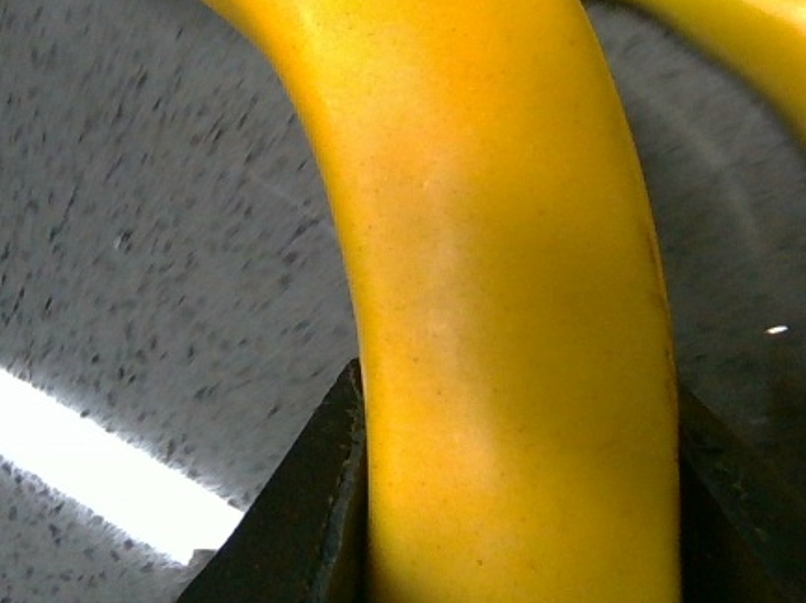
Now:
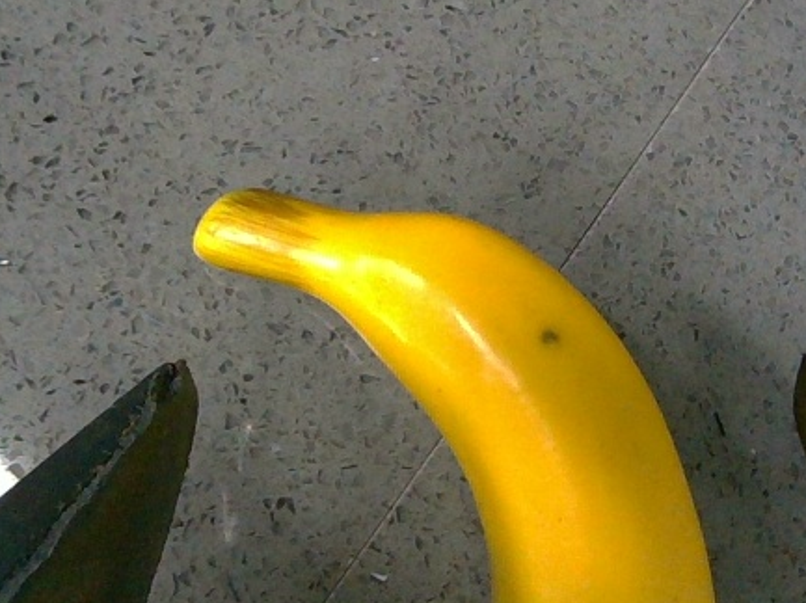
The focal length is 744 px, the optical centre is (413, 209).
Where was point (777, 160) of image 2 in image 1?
out of view
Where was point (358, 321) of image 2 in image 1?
out of view
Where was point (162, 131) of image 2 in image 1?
out of view
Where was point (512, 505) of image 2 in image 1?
out of view
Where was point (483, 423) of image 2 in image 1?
out of view
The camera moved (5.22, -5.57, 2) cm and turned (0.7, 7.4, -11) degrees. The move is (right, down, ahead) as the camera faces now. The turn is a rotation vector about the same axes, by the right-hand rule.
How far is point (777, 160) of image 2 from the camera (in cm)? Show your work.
Same point in image 1: out of view, so can't triangulate
Depth by eye ≈ 19.1 cm
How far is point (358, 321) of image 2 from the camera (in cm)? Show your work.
Same point in image 1: out of view, so can't triangulate
Depth by eye ≈ 14.0 cm
